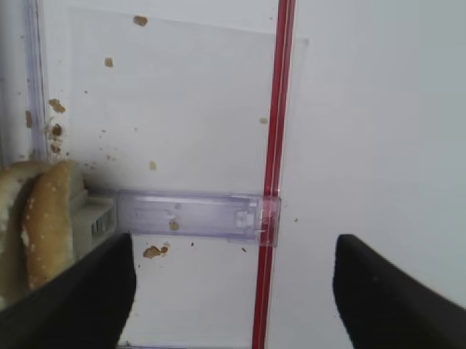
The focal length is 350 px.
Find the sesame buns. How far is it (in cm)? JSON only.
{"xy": [36, 218], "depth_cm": 18.1}
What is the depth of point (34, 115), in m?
0.245
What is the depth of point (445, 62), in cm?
23.6
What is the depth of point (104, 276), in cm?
9.5
